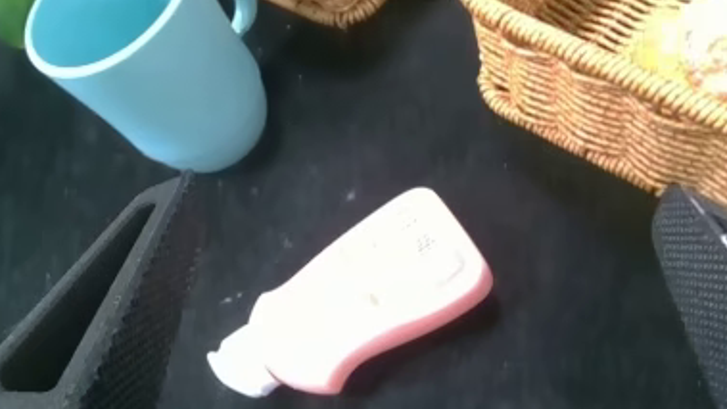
Along its longest axis, the pink squeeze bottle measures 111mm.
A gripper closing on the pink squeeze bottle needs an opening of about 44mm.
Looking through the camera, the pink squeeze bottle is about 241mm away.
